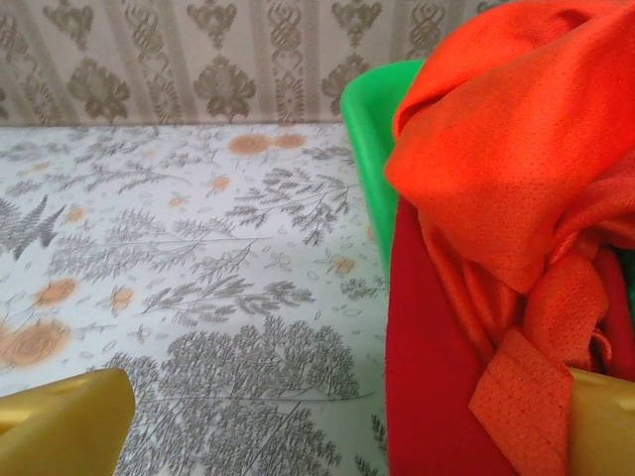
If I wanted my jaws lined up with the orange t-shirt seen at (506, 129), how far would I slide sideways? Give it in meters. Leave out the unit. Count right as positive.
0.046
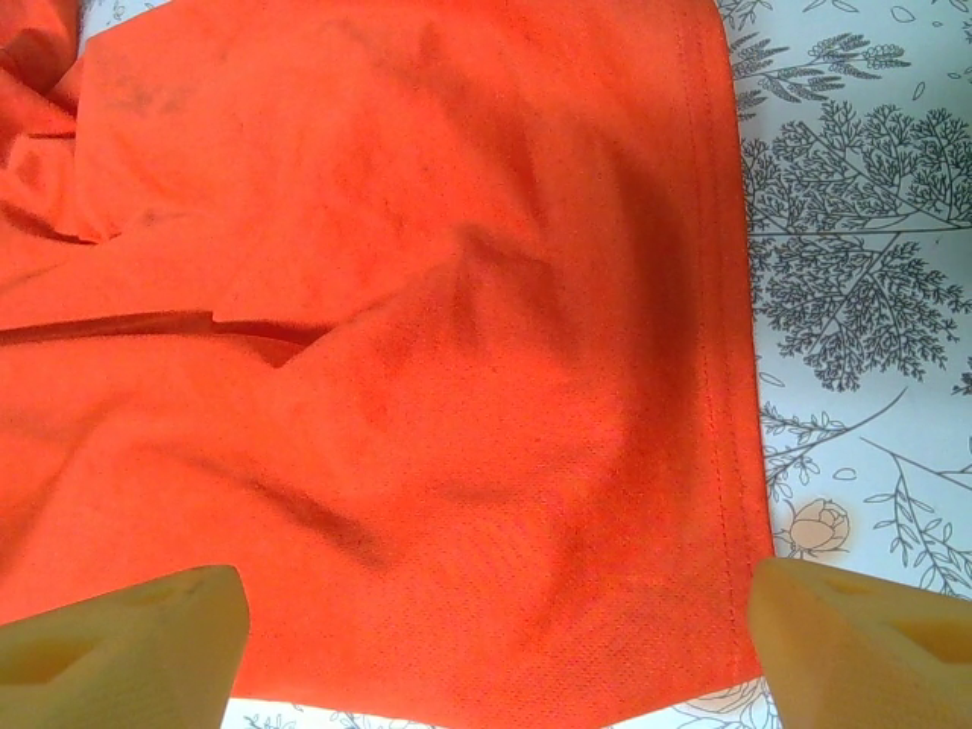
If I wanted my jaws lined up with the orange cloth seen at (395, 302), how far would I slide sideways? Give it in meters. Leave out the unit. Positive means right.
-0.038
